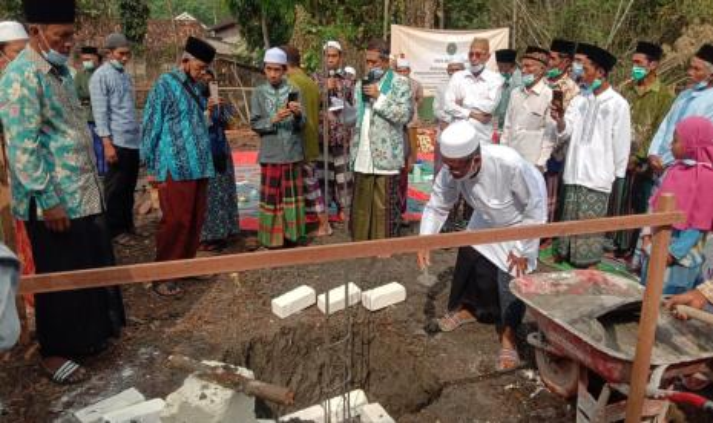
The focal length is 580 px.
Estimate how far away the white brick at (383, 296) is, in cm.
477.7
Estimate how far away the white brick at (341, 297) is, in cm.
475.8
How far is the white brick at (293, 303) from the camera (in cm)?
465.6
